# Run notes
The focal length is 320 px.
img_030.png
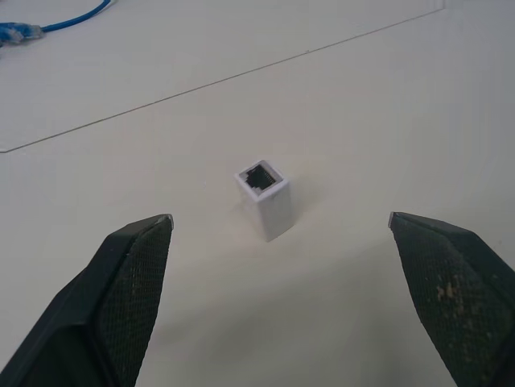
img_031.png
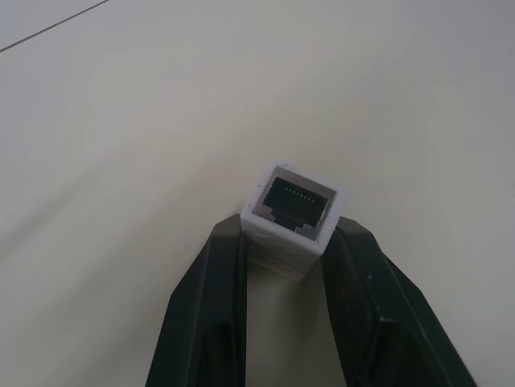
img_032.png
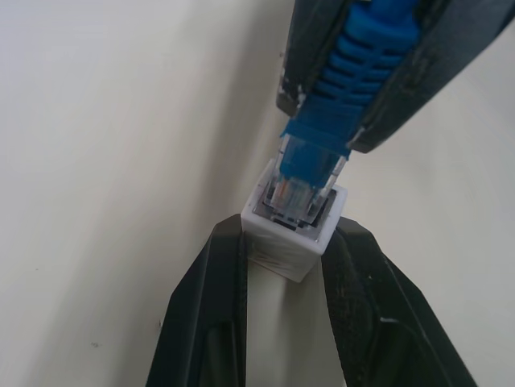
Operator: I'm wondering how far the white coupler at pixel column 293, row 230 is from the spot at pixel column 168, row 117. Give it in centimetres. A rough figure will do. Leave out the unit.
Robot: 7
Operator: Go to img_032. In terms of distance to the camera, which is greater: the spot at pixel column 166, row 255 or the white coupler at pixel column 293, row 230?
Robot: spot at pixel column 166, row 255
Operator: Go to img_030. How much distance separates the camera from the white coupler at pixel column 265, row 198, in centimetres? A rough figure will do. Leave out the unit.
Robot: 13
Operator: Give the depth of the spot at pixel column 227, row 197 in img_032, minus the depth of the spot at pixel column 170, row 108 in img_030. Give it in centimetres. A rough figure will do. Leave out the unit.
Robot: -12
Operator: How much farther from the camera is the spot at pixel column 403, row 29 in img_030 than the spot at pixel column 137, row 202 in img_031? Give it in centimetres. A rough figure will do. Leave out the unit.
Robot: 14
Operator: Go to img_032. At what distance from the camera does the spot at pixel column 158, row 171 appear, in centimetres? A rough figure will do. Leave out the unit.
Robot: 11
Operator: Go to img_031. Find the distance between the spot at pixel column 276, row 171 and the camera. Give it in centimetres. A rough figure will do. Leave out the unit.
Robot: 8
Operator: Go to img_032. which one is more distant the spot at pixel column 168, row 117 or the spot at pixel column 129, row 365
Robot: spot at pixel column 168, row 117
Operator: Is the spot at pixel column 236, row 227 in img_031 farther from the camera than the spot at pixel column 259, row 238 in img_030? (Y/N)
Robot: N
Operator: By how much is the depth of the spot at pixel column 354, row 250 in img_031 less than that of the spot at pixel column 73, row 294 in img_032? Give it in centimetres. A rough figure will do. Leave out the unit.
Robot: 2
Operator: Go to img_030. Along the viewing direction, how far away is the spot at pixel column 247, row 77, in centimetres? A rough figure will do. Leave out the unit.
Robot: 24
